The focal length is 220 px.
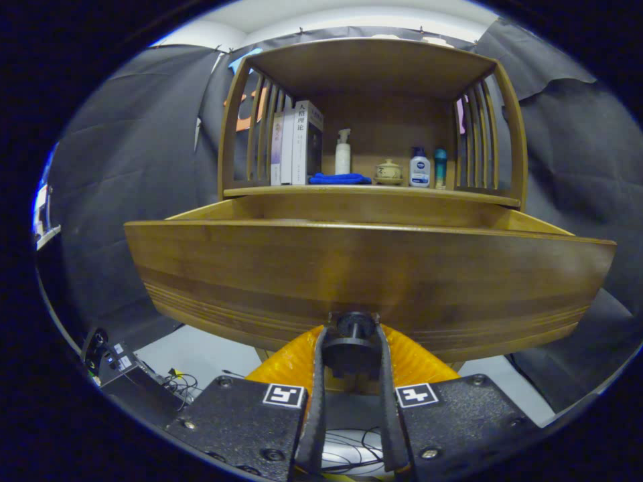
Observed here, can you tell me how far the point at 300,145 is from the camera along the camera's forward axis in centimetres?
49.8

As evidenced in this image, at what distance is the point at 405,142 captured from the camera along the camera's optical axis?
0.569 m

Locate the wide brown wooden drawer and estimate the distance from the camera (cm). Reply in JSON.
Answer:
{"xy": [370, 281], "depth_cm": 13.9}

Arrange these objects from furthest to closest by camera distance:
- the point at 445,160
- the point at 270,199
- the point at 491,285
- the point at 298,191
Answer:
the point at 445,160 → the point at 270,199 → the point at 298,191 → the point at 491,285

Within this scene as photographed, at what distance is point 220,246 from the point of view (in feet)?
0.499

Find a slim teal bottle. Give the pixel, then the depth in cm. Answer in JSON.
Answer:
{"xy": [440, 167], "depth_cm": 54.9}

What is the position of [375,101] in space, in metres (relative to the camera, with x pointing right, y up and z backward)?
(0.151, 0.527, -0.544)

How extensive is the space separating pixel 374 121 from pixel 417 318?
0.668 m

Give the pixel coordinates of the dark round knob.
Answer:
(353, 326)

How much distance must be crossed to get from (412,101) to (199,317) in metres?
0.807

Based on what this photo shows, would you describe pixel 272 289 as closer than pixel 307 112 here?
Yes

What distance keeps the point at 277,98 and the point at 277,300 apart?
2.086 ft

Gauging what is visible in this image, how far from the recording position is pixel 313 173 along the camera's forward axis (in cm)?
58.5

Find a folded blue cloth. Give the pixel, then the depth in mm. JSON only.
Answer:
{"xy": [339, 179], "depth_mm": 518}

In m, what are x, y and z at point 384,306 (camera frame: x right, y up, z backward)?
(0.044, -0.054, -0.143)

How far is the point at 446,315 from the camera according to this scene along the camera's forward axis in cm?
13.7

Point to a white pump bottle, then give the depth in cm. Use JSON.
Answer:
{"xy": [342, 152], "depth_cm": 58.3}

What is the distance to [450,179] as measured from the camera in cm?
56.4

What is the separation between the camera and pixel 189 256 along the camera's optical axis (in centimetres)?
16.2

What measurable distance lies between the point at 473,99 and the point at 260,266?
2.130 ft

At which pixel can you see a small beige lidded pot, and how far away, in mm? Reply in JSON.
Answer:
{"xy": [388, 171], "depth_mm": 543}

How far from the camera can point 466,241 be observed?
11.6 centimetres

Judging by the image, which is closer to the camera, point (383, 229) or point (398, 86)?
point (383, 229)
